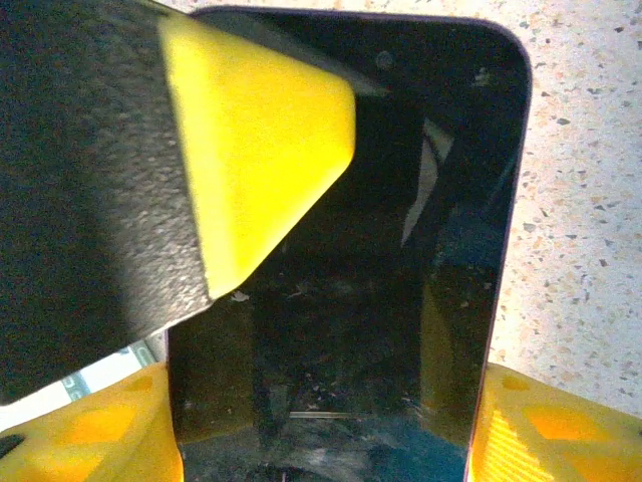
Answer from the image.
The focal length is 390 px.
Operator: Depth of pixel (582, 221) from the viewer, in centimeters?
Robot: 14.1cm
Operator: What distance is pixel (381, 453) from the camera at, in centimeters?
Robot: 9.0cm
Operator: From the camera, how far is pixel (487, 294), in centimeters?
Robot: 8.2cm
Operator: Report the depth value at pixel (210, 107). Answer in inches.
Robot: 1.7in
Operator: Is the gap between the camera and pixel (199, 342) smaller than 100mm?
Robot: Yes
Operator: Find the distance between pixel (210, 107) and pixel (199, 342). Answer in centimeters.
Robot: 5.5cm
